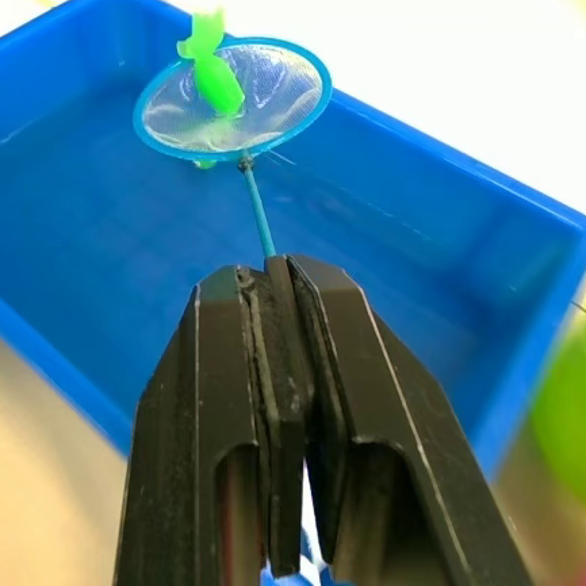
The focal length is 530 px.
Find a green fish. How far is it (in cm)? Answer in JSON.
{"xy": [213, 71], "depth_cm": 19.7}
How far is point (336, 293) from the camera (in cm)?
7.2
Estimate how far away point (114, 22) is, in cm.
32.2
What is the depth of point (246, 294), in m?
0.077
